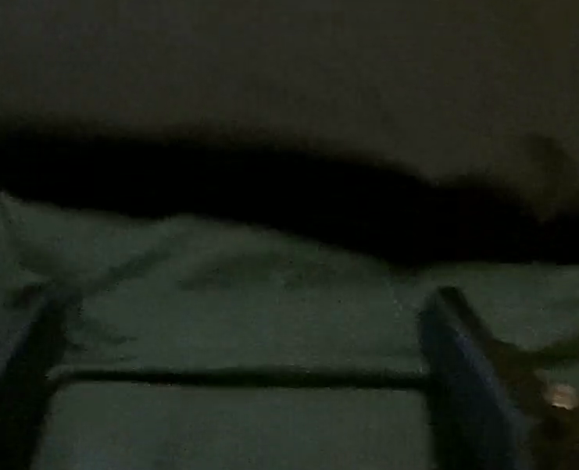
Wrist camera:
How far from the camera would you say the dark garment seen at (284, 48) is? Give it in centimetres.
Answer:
The camera is 13.2 centimetres from the dark garment seen at (284, 48).
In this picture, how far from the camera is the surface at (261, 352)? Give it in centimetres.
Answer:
Depth: 10.4 centimetres.
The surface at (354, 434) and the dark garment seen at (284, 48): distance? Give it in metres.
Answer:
My estimate is 0.104 metres.
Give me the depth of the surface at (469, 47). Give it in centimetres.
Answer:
Approximately 14.8 centimetres.
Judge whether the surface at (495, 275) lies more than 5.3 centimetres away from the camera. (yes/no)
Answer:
Yes
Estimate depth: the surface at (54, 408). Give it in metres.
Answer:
It's roughly 0.089 metres from the lens.
